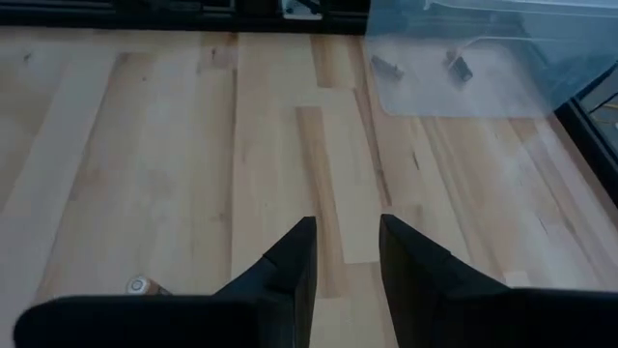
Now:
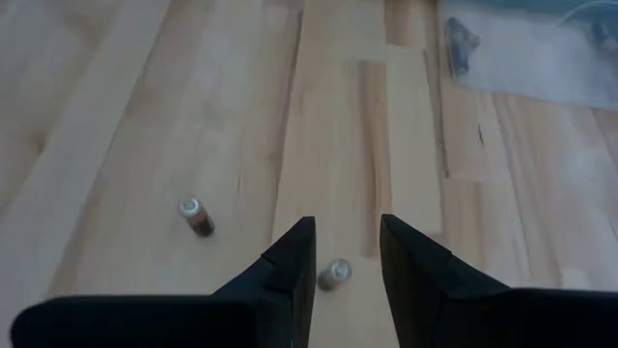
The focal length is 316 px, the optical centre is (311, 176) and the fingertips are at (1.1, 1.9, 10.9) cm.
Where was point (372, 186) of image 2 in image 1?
[320, 227]
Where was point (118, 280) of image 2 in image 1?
out of view
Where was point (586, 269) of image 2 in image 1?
[528, 269]
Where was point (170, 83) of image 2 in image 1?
[114, 161]
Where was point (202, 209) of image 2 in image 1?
[152, 285]
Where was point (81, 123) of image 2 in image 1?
[25, 215]
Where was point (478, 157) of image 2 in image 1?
[415, 179]
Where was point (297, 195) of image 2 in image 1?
[249, 248]
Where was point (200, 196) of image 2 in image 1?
[152, 268]
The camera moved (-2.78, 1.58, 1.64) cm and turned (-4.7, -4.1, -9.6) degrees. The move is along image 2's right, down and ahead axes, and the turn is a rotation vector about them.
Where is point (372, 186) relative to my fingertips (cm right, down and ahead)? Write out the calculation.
In image 1: (320, 227)
Lens distortion: small
With the camera's turn undone = (320, 227) rotated by (4.7, 4.1, 9.6) degrees = (336, 204)
Disparity in x = 336 − 372 = -36 px
Pixels from centre = 336 − 311 = 25 px
Depth = (focal length × move right − pixels from centre × move ahead) / disparity = (316 × (-2.78) − 25 × 1.64) / (-36) = (-878.48 − 41) / (-36) = -919.48 / (-36) = 25.5 cm
Right of the camera = (x − centre x) × depth / focal length = (372 − 311) × 25.5 / 316 = 4.9 cm
Down from the camera = (y − centre y) × depth / focal length = (186 − 176) × 25.5 / 316 = 0.8 cm
Offset = (right, down, depth) − fingertips = (4.9, 0.8, 25.5) − (1.1, 1.9, 10.9) = (3.8, -1.1, 14.6) cm
Between the fingers? no
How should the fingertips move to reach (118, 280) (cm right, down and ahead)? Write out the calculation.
In image 1: out of view, so can't triangulate
Depth ≈ 20.8 cm
Right of the camera ≈ -12.9 cm
Down from the camera ≈ 7.0 cm
Offset = (right, down, depth) − fingertips = (-12.9, 7.0, 20.8) − (1.1, 1.9, 10.9) = (-14.0, 5.1, 9.9) cm
Between the fingers? no
